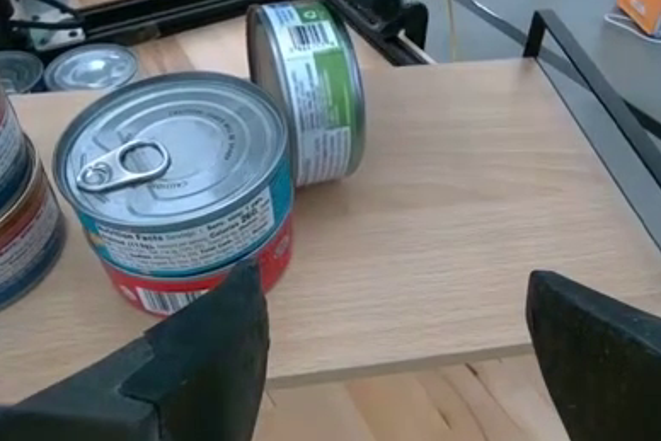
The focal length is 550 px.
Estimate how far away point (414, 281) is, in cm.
24.4
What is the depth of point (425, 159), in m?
0.298
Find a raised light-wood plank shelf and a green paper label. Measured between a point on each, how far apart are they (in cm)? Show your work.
Raised light-wood plank shelf: pixel (482, 254), depth ≈ 25.4 cm
Green paper label: pixel (307, 89), depth ≈ 22.6 cm
Gap across the image ≈ 10.5 cm
Depth gap = 25.4 - 22.6 = 2.8 cm
Distance = √(gap across the image² + depth gap²) = √(10.5² + 2.8²) = 10.9 cm
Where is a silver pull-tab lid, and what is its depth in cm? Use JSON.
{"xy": [178, 184], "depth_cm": 19.3}
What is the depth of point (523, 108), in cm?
32.8
